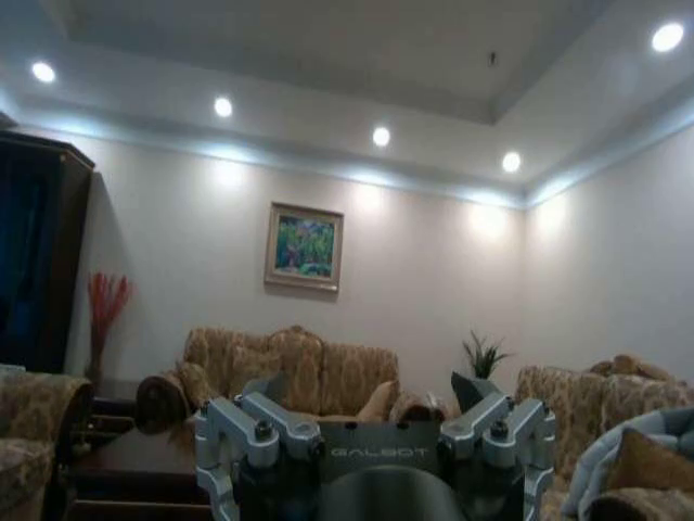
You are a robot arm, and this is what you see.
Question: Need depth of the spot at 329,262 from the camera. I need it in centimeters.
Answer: roughly 384.7 centimeters

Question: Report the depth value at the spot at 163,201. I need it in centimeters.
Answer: roughly 365.7 centimeters

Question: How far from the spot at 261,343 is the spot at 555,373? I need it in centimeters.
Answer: roughly 247.2 centimeters

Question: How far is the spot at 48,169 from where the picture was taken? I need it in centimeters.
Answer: roughly 314.6 centimeters

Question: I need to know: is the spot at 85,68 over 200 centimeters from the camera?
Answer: yep

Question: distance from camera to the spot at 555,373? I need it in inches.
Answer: roughly 96.2 inches

